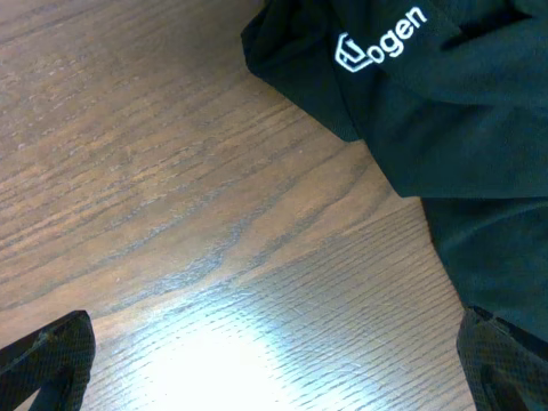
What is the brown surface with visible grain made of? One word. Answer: Wood
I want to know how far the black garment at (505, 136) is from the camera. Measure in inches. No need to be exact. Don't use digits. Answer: eight inches
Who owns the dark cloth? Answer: Can't tell from the photo.
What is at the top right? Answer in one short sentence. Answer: It is a dark piece of fabric with white lettering.
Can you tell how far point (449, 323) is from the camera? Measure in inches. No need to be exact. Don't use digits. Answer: ten inches
